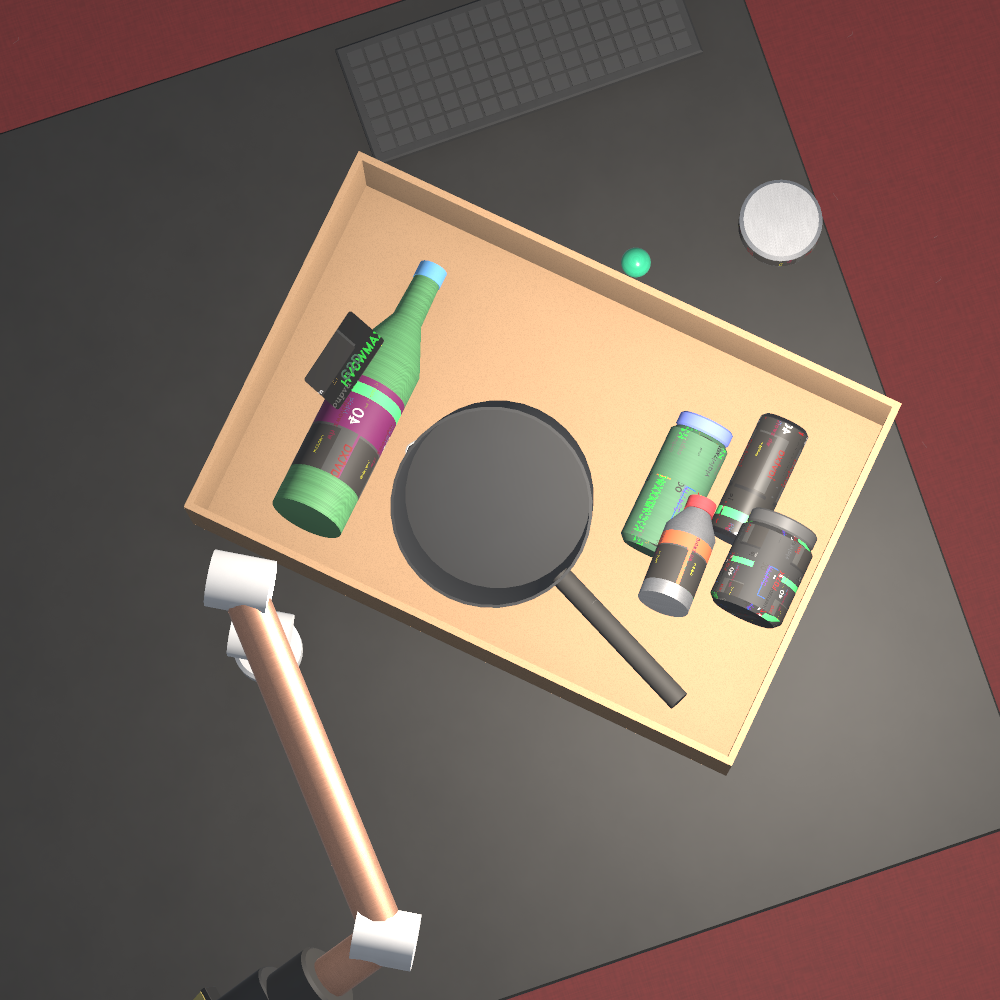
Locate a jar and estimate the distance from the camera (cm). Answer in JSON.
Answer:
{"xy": [676, 478], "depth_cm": 428.6}

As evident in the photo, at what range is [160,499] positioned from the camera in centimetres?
435.4

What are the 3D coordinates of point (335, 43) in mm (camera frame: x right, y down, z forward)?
(-171, -474, 4422)

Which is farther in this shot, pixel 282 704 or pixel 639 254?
pixel 639 254

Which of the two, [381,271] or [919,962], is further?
[919,962]

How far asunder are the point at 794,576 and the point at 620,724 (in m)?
0.238

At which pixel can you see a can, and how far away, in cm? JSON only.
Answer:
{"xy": [780, 222], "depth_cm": 435.5}

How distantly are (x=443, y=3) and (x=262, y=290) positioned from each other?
1.166 ft

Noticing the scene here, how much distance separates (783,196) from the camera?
4.359 metres

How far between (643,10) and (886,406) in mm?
501

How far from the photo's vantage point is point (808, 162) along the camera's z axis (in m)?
5.221

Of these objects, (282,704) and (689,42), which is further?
(689,42)

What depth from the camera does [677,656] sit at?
432.3cm

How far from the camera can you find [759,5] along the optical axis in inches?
206.70

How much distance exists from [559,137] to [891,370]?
2.977ft

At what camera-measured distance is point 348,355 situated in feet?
13.982

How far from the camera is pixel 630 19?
4.406 metres

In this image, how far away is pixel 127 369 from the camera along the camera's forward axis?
4373mm

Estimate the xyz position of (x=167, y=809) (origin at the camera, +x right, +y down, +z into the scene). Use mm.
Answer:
(-336, 313, 4307)
